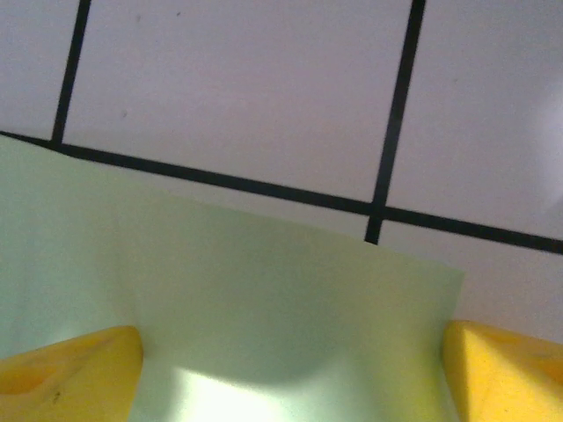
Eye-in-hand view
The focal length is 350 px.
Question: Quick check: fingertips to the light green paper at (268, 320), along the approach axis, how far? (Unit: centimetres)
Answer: 0.7 centimetres

